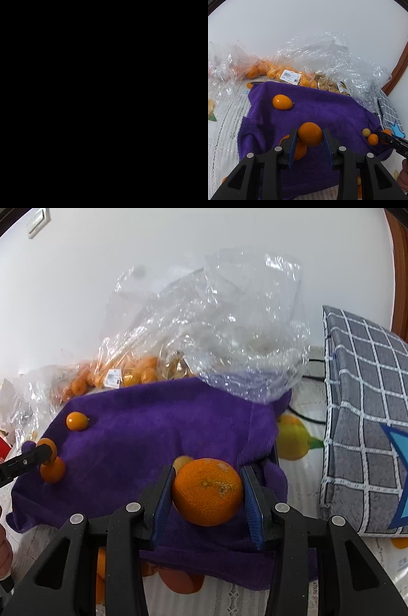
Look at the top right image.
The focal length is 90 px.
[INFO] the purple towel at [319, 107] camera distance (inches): 10
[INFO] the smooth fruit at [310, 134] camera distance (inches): 4
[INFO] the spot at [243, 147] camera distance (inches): 3
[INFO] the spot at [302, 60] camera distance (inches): 12
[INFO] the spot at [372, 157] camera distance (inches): 2
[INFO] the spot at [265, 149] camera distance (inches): 4
